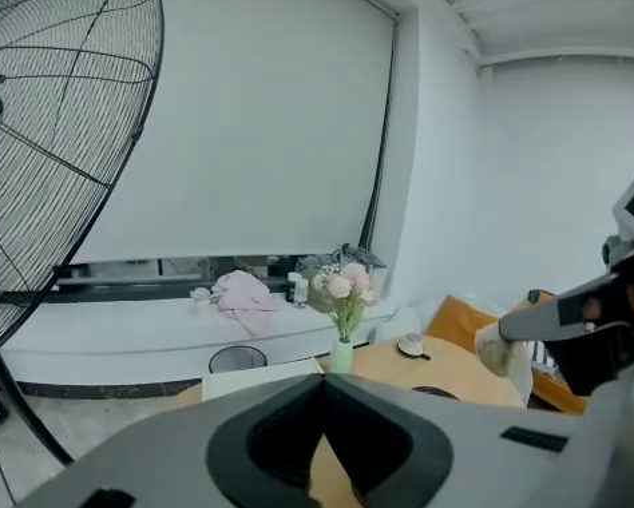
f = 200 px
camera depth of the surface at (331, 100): 36.3 in.
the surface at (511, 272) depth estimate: 44.2 in.
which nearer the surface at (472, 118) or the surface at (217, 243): The surface at (217, 243).
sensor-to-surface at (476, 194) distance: 53.6 in.
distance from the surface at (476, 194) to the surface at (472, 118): 24.3 in.
